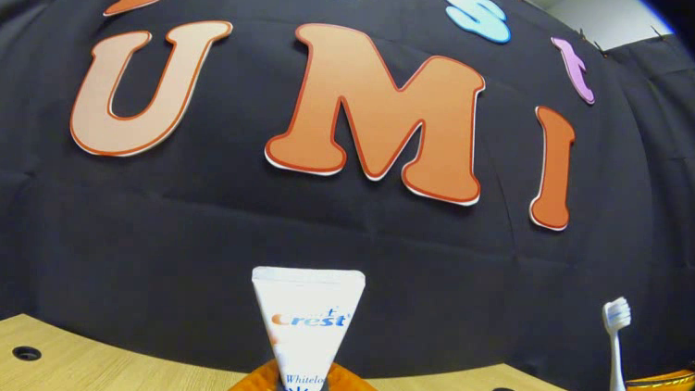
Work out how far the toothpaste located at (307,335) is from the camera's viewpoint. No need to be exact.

around 10cm

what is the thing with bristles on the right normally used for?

brushing teeth

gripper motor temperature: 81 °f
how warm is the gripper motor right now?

81 °f

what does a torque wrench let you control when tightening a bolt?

how much torque is applied

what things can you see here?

a crest tube, a toothbrush, big letters, a black cloth and a wooden surface

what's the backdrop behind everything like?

it's a dark, slightly wrinkled cloth with big colorful letters on it.

